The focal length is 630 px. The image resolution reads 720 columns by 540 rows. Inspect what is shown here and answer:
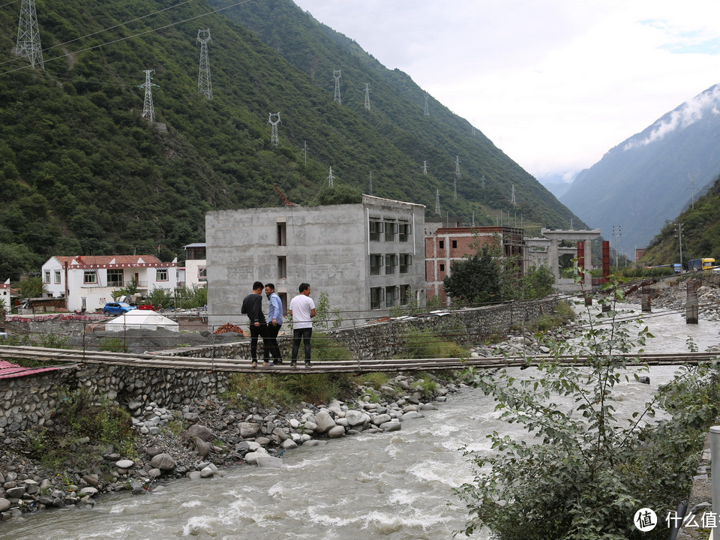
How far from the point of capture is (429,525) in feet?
28.2

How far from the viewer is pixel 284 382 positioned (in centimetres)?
1479

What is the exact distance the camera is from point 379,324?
2097 cm

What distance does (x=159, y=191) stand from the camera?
57.5 metres

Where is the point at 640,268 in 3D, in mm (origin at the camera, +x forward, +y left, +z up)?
(68873, -30529, 201)

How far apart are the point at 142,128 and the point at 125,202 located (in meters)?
9.87

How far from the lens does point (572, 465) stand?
17.1 feet

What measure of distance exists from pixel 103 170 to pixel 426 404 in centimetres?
4615

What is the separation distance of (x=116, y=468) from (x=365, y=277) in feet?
51.1

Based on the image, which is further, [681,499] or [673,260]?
[673,260]

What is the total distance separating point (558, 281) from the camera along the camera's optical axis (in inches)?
2248

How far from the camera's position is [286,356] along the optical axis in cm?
1539

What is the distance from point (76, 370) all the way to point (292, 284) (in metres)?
14.8

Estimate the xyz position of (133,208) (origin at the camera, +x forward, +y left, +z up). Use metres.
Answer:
(54.91, 19.77, 5.32)

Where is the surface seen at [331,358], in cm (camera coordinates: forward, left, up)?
(1670, 77, -235)

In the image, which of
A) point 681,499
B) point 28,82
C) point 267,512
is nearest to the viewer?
point 681,499

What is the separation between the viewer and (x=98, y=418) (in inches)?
442

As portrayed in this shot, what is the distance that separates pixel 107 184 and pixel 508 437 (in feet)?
175

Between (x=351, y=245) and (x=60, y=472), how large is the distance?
16388 mm

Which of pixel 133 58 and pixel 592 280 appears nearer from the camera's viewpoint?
pixel 592 280

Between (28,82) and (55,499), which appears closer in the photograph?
(55,499)

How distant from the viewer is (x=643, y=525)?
16.2ft

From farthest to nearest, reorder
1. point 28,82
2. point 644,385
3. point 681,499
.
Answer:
1. point 28,82
2. point 644,385
3. point 681,499
